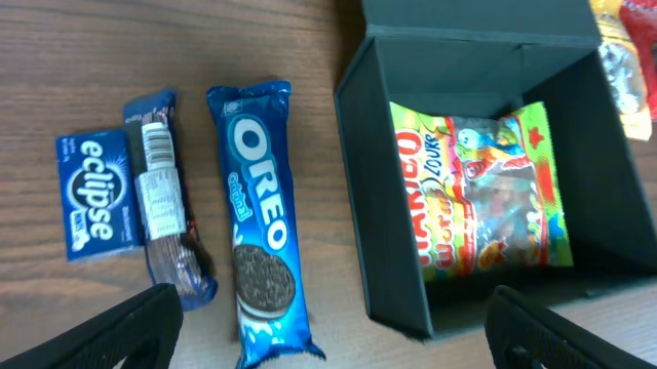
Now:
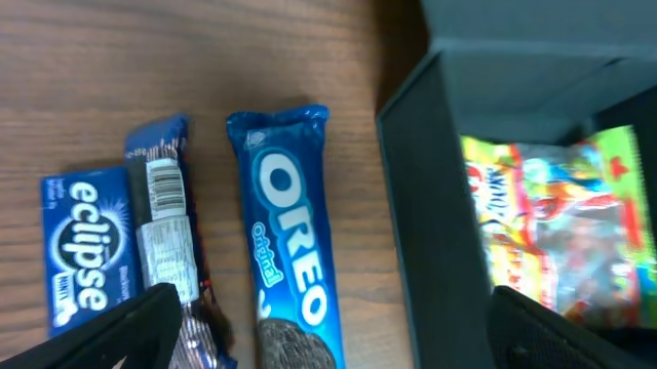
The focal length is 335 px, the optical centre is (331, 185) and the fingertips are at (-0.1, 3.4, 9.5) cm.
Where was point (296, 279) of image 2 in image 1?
[262, 214]
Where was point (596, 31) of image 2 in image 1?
[505, 22]
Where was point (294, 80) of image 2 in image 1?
[265, 62]
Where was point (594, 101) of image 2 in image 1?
[518, 81]
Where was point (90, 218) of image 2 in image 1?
[97, 169]
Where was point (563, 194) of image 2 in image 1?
[488, 157]
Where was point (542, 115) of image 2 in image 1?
[476, 93]
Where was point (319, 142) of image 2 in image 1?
[284, 111]
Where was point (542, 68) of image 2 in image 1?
[461, 50]
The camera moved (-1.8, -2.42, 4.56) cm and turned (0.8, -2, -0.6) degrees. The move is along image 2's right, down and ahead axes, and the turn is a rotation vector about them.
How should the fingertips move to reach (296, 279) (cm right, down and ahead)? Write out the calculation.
Same point in image 1: (262, 214)
Lens distortion: small
Corrected for the turn = (262, 214) rotated by (-0.8, 2, 0.6) degrees = (274, 218)
Shift in y = 218 - 279 = -61 px
Pixels from centre = 218 - 185 = 33 px
Depth = (focal length * move down - pixels from centre * move ahead) / shift = (335 * (-2.42) - 33 * 4.56) / (-61) = (-810.7 - 150.48) / (-61) = -961.18 / (-61) = 15.8 cm
Right of the camera = (x - centre x) * depth / focal length = (296 - 331) * 15.8 / 335 = -1.7 cm
Down from the camera = (y - centre y) * depth / focal length = (279 - 185) * 15.8 / 335 = 4.4 cm
From the fingertips = (right, down, depth) - fingertips = (-1.7, 4.4, 15.8) - (-0.1, 3.4, 9.5) = (-1.6, 1.0, 6.3) cm
Is that point where the fingertips would close? no
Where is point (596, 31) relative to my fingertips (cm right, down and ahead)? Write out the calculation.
Same point in image 1: (505, 22)
Lens distortion: small
Corrected for the turn = (505, 22) rotated by (-0.8, 2, 0.6) degrees = (521, 27)
Shift in x = 521 - 596 = -75 px
Pixels from centre = 521 - 331 = 190 px
Depth = (focal length * move right - pixels from centre * move ahead) / shift = (335 * (-1.8) - 190 * 4.56) / (-75) = (-603 - 866.4) / (-75) = -1469.4 / (-75) = 19.6 cm
Right of the camera: about 15.8 cm
Down from the camera: about -9.2 cm
From the fingertips = (right, down, depth) - fingertips = (15.8, -9.2, 19.6) - (-0.1, 3.4, 9.5) = (15.9, -12.6, 10.1) cm
Is that point where the fingertips would close? no
